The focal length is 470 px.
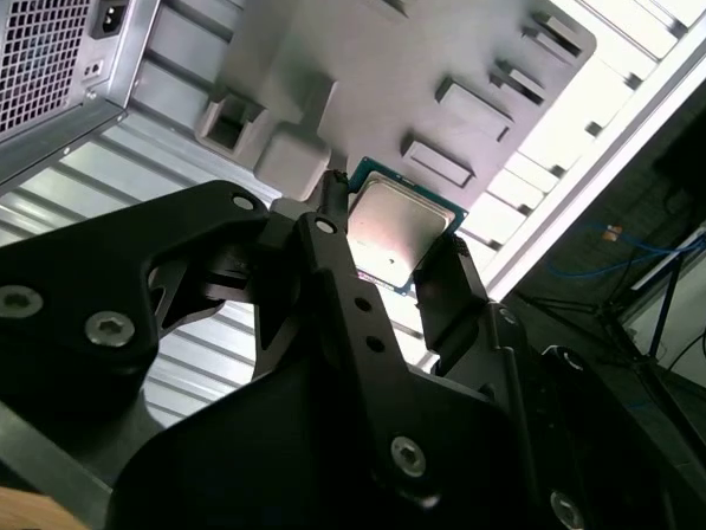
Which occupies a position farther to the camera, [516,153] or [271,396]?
[516,153]

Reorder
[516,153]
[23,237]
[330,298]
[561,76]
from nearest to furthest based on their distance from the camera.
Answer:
[330,298]
[561,76]
[516,153]
[23,237]

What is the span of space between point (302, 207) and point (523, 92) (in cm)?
24.7

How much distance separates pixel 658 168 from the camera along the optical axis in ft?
4.063

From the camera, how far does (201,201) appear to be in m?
0.102

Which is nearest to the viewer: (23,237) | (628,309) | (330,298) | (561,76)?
(330,298)

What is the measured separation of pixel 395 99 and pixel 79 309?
0.304 meters

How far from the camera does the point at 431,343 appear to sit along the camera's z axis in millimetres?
139

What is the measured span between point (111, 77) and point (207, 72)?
65mm

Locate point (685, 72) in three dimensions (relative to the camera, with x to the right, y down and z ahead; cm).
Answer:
(23.7, -13.7, 32.7)

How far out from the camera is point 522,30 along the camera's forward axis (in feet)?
1.010

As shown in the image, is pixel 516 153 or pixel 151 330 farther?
pixel 516 153

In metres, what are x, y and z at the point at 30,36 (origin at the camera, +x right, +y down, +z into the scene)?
(-0.151, -0.107, 0.216)

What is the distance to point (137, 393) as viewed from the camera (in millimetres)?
68

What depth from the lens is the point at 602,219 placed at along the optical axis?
1327 millimetres

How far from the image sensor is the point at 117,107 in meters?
0.336

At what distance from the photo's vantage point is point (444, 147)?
352 mm

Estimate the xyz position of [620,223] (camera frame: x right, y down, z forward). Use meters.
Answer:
(0.770, -0.121, 1.331)

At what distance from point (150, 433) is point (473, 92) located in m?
0.322

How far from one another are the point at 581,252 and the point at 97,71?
1.383 m

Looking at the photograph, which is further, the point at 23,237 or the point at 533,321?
the point at 533,321

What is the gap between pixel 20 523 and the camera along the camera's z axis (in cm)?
87.9

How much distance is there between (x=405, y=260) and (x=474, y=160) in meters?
0.227
